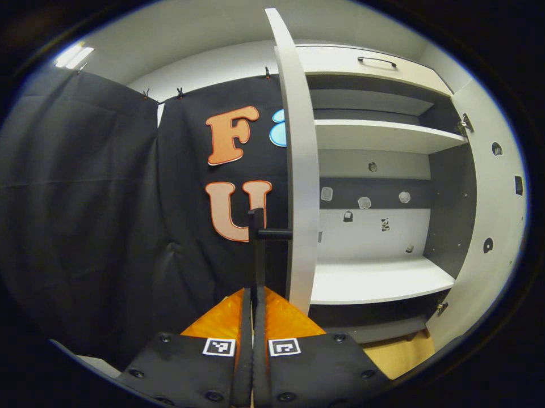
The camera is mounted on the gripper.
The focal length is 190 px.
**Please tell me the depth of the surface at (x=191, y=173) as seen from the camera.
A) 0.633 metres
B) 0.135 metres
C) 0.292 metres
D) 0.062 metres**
A

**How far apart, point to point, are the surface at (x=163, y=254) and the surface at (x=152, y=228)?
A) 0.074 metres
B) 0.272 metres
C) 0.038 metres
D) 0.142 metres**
D

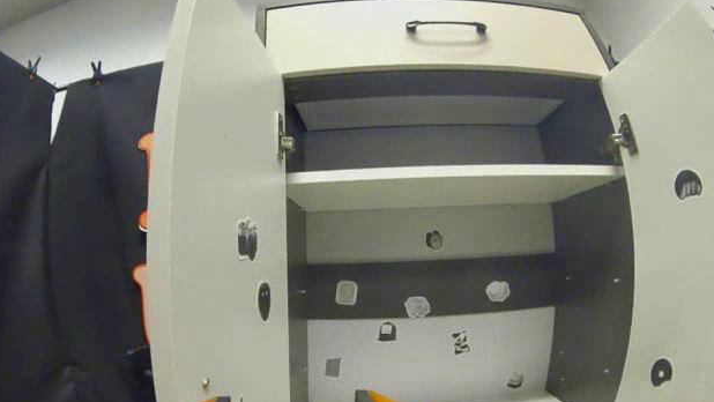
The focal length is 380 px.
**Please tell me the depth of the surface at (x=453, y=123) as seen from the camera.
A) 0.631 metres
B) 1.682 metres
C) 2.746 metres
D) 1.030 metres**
A

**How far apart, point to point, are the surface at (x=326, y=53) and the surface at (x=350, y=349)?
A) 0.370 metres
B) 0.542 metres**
B

